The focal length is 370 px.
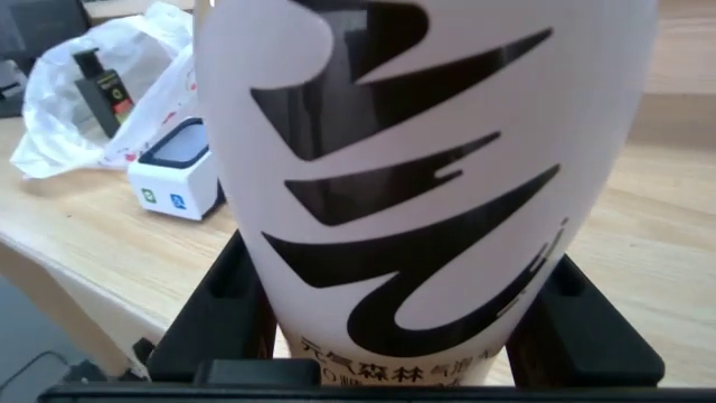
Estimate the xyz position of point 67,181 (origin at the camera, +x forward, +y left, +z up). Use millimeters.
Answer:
(531, 423, 29)

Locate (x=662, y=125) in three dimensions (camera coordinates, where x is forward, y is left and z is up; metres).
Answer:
(0.395, -0.331, 0.082)

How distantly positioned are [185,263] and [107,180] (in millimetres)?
266

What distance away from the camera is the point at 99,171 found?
0.54 meters

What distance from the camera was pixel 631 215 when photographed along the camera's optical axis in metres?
0.31

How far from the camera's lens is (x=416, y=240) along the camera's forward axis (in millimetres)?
58

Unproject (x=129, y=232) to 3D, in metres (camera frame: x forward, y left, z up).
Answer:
(0.399, 0.250, -0.034)

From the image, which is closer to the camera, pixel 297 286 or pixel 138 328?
pixel 297 286

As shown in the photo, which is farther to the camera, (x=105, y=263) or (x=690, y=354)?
(x=105, y=263)

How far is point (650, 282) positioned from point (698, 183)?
0.457ft

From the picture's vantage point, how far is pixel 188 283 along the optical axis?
0.32 meters

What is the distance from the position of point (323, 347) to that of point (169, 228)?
365mm

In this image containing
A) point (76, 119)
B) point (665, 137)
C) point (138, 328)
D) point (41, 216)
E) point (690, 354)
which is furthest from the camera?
point (76, 119)

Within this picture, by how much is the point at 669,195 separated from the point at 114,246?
1.746ft

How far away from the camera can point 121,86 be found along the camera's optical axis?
642 millimetres

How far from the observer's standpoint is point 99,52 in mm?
643

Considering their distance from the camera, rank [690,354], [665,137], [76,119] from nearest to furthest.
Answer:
1. [690,354]
2. [665,137]
3. [76,119]

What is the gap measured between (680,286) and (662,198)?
9.9 cm

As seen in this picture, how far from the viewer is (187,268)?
0.34 meters

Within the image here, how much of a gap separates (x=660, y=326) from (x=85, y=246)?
51.1cm

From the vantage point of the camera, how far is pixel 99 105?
61.0cm

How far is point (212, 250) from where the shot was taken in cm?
35.1

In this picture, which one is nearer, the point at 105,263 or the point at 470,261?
the point at 470,261
